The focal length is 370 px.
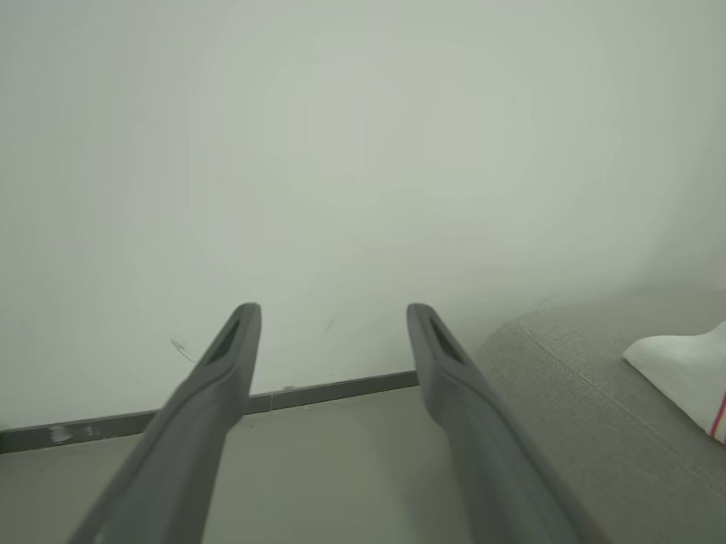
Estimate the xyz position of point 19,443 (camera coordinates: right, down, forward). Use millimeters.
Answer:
(-594, 297, 567)

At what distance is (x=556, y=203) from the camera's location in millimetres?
819

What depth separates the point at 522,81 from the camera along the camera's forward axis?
2.142ft

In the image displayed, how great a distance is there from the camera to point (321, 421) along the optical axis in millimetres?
770

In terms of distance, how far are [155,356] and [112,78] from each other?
0.430m

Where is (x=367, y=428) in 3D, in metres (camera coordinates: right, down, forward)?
(0.011, 0.336, 0.775)

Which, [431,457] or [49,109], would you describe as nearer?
[49,109]

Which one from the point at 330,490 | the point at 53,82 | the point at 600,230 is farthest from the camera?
the point at 600,230

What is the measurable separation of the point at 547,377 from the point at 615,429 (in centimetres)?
9.4

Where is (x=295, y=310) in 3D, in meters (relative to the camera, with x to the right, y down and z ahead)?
(-0.127, 0.074, 0.687)

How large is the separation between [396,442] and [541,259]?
0.533 metres

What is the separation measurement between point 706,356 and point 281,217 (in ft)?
1.815

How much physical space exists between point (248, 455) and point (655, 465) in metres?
0.609

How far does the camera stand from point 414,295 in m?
0.783

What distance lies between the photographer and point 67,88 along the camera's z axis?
428 millimetres

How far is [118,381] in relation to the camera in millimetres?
607

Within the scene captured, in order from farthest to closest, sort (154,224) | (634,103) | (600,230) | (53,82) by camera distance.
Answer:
(600,230), (634,103), (154,224), (53,82)

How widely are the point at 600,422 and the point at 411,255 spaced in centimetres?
41.7

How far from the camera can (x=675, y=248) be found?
42.38 inches

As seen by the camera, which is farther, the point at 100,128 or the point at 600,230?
the point at 600,230

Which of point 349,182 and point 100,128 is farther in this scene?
point 349,182

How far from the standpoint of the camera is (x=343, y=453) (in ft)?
2.323

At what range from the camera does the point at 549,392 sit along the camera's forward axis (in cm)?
46.9
